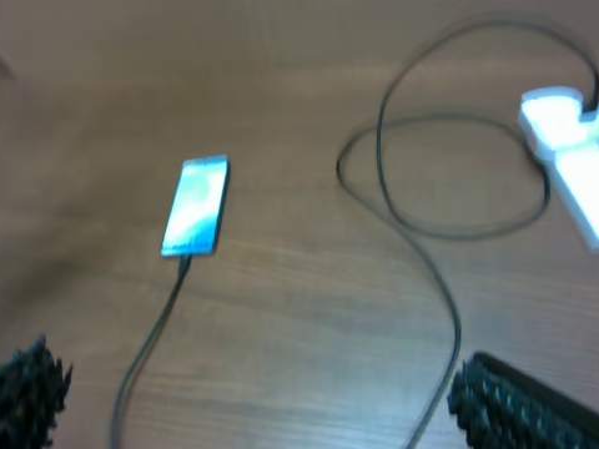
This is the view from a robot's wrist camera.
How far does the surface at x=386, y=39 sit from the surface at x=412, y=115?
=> Approximately 155 mm.
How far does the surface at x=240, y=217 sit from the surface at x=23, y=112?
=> Approximately 640 mm.
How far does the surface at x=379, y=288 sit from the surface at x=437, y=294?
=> Approximately 56 mm.
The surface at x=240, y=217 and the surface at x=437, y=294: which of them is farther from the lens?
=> The surface at x=240, y=217.
